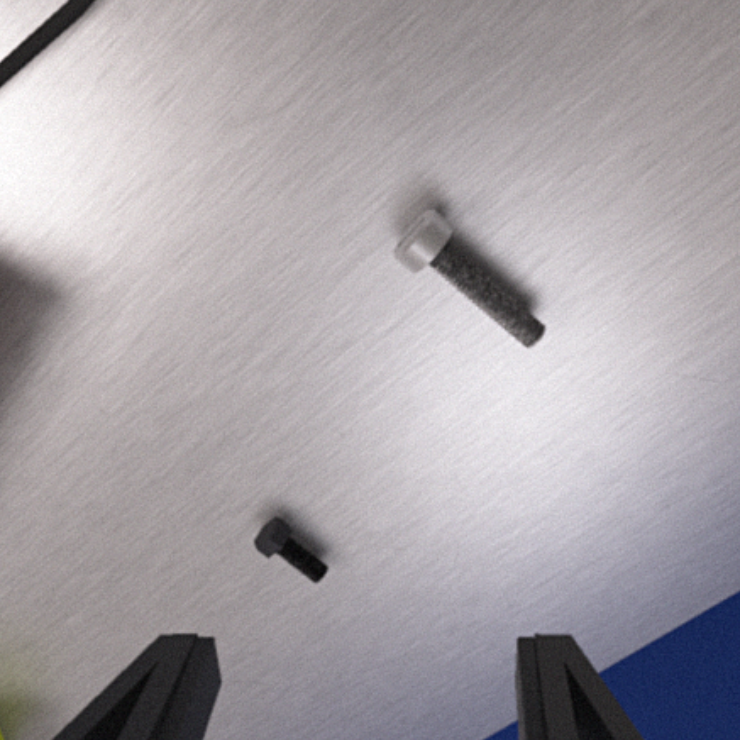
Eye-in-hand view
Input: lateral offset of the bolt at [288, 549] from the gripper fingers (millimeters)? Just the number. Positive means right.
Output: -66
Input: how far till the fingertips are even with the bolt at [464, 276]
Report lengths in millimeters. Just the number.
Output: 210
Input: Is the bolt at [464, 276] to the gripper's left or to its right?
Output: right
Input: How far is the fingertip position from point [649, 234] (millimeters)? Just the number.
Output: 242
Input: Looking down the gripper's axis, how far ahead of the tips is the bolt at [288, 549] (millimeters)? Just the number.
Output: 218
